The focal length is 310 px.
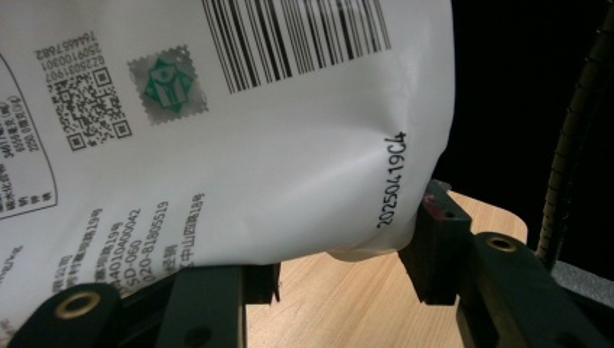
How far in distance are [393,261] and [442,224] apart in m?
0.20

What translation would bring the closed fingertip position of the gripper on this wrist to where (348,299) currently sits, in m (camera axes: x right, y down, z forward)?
(0.020, 0.085, 0.115)

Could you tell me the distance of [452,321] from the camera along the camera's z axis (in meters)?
0.21

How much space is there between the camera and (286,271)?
24.7 centimetres

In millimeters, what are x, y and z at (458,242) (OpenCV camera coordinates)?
(35, 16, 72)

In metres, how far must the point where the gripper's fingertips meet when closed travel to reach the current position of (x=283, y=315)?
0.14

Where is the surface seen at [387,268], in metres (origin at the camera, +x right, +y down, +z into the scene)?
(0.066, 0.077, 0.253)

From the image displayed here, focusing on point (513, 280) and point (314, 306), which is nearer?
point (513, 280)

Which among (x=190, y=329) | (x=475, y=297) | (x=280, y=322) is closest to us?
(x=190, y=329)

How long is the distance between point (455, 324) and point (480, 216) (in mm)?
138

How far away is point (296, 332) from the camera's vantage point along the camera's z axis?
203mm

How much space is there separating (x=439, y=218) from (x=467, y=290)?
19 mm

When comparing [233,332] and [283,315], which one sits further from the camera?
[283,315]

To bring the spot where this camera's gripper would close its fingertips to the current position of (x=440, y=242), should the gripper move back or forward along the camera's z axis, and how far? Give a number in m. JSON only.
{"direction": "back", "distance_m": 0.041}

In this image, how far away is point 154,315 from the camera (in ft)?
0.20

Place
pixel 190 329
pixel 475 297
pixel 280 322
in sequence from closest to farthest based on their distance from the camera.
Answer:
1. pixel 190 329
2. pixel 475 297
3. pixel 280 322

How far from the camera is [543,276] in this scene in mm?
60

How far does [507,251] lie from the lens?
2.63 inches

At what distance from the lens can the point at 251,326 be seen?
205mm

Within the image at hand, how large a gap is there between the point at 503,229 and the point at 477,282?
0.28 m

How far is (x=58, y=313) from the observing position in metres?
0.05

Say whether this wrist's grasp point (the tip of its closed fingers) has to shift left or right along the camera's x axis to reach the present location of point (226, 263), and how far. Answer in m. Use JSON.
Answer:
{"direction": "left", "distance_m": 0.027}

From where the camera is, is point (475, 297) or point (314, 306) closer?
point (475, 297)

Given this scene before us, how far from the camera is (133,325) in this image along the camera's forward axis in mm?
61

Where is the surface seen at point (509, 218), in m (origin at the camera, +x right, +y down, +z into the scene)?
(0.206, 0.045, 0.315)
